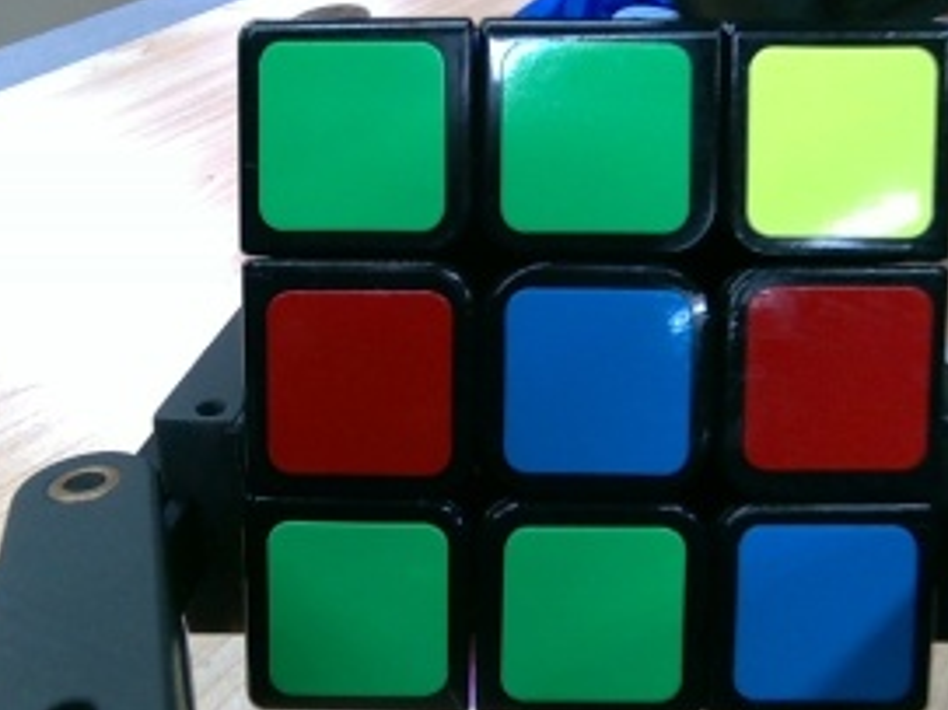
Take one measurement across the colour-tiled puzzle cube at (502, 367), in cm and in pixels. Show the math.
Physical size: about 6.1 cm
Endpoints: (246, 367), (939, 367)
Size in the image = 939 - 246 = 693 px
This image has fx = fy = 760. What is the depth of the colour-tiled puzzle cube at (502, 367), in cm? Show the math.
Depth = focal length * physical size / size in the image = 760 * 6.1 / 693 = 6.7 cm
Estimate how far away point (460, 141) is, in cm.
6.5
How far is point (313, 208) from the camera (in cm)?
6.6
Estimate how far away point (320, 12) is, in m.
0.473
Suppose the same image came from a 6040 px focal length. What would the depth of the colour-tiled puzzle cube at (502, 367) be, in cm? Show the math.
Depth = focal length * physical size / size in the image = 6040 * 6.1 / 693 = 53.2 cm
